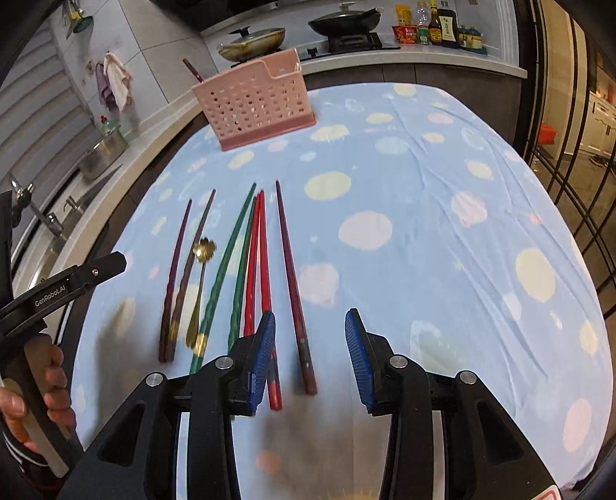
Q1. How far is the surface at (177, 334) from me, looking through this camera? Round it.
A1. Approximately 19 centimetres

Q2. Say how far the dark-red stick at (295, 292) is from the surface at (133, 332). Round it.
A2. Approximately 20 centimetres

Q3. If you measured straight from the surface at (471, 86) to the surface at (380, 330) with a ruler, what would you get? Round it.
A3. Approximately 98 centimetres

Q4. Which of the surface at (471, 86) and the surface at (217, 316) is at the greater distance from the camera?
A4. The surface at (471, 86)

